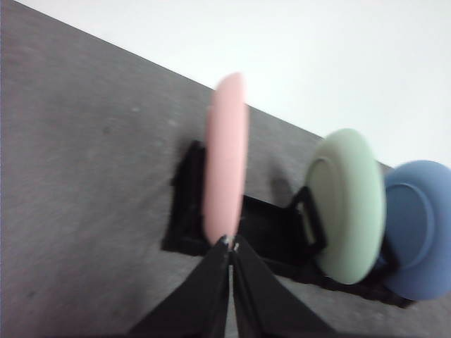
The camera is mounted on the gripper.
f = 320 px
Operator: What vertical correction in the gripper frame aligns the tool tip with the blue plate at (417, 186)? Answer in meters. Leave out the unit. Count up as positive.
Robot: -0.102
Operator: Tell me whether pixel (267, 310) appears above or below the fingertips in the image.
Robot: below
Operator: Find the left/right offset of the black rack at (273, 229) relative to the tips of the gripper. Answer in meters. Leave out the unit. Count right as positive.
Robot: +0.063
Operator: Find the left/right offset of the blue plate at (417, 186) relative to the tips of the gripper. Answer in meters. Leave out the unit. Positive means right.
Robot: +0.250
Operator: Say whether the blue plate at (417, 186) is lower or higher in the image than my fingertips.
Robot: higher
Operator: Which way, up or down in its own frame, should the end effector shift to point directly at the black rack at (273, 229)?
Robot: down
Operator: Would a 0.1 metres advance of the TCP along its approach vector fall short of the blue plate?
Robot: yes
